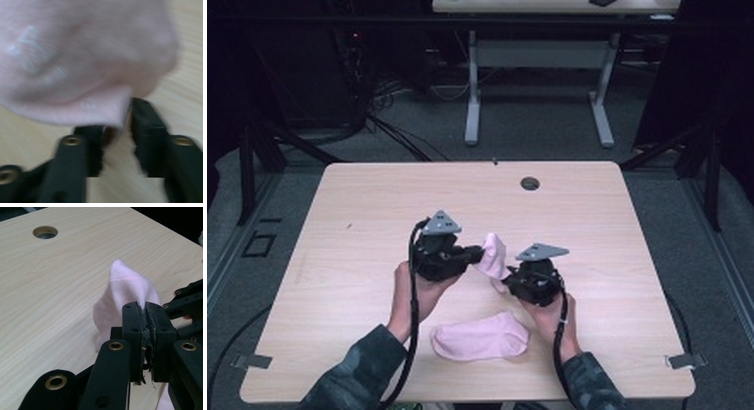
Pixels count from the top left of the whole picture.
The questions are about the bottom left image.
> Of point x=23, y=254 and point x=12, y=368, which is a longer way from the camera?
point x=23, y=254
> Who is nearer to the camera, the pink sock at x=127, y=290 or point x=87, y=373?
point x=87, y=373
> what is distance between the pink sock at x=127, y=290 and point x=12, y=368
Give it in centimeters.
17.3 centimeters
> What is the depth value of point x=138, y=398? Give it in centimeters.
21.3 centimeters
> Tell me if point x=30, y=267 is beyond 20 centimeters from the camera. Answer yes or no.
yes
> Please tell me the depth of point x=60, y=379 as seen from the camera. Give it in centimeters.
6.4 centimeters
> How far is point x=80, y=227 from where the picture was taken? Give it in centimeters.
42.4 centimeters
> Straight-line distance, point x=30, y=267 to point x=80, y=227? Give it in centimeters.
16.1 centimeters
